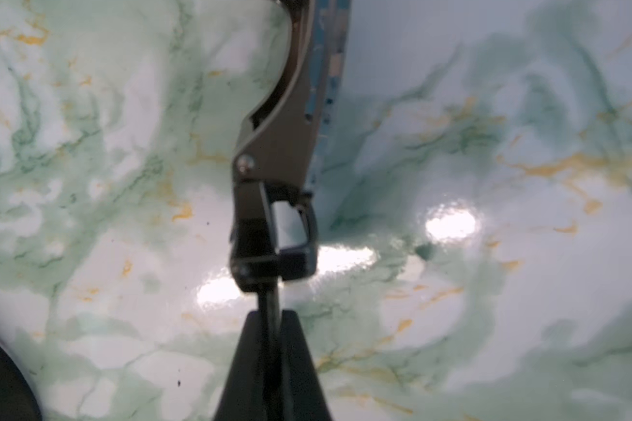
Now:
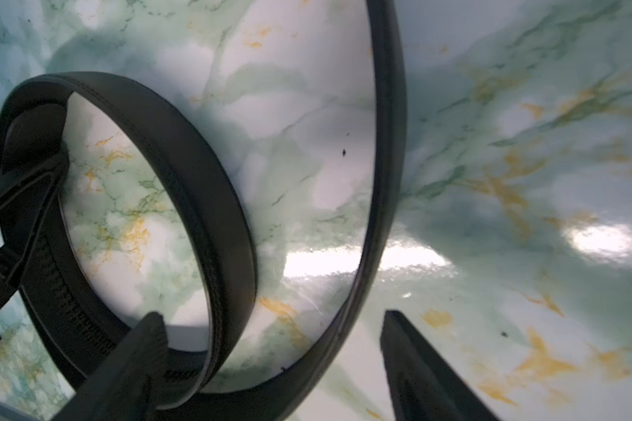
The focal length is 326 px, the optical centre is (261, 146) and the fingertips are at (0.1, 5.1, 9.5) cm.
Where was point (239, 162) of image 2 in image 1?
[91, 385]
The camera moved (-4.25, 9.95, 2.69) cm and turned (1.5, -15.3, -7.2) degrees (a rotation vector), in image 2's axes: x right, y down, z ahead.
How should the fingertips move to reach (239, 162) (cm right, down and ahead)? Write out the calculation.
Same point in image 1: (91, 385)
Lens distortion: small, but non-square pixels can throw off triangulation
Depth by eye ≈ 15.0 cm
Right of the camera = (x - centre x) * depth / focal length = (239 - 261) * 15.0 / 326 = -1.0 cm
Down from the camera = (y - centre y) * depth / focal length = (162 - 146) * 15.0 / 326 = 0.7 cm
From the fingertips = (right, down, depth) - fingertips = (-1.0, 0.7, 15.0) - (0.1, 5.1, 9.5) = (-1.1, -4.4, 5.5) cm
Between the fingers? no
